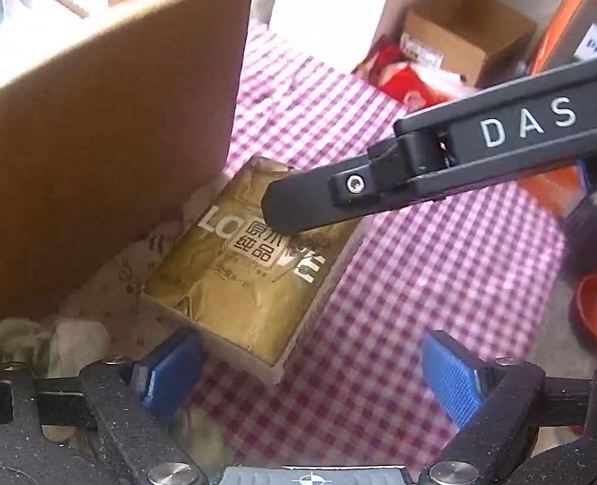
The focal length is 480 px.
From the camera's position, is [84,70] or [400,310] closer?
[84,70]

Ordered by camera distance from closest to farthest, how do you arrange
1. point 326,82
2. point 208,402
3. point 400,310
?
1. point 208,402
2. point 400,310
3. point 326,82

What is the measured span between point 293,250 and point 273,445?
81mm

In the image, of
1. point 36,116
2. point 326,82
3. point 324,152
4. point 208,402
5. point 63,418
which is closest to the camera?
point 63,418

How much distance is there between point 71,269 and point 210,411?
0.256ft

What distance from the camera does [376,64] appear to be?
96.0cm

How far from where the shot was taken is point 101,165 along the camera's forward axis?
0.502ft

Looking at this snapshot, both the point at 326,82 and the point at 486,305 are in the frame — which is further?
the point at 326,82

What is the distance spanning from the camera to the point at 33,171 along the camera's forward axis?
12.6cm

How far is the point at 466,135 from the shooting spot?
0.09 m

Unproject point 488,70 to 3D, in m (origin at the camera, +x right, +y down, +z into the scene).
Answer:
(0.383, -0.347, 0.864)

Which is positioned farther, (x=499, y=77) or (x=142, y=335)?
(x=499, y=77)

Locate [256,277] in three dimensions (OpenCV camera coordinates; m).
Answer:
(-0.012, 0.010, 0.141)

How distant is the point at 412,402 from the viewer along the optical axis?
193 millimetres

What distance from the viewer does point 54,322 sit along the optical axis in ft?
0.58

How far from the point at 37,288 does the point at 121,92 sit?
0.268 feet

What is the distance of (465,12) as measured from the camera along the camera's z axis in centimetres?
98.7

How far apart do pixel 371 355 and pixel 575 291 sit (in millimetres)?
742

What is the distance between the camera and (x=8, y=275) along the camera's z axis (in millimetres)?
142

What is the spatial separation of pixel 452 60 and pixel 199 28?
86.5 cm

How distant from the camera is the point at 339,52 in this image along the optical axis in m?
0.99

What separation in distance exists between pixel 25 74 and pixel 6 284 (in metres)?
0.08

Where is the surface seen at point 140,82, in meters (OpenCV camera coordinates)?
(-0.052, -0.052, 0.143)
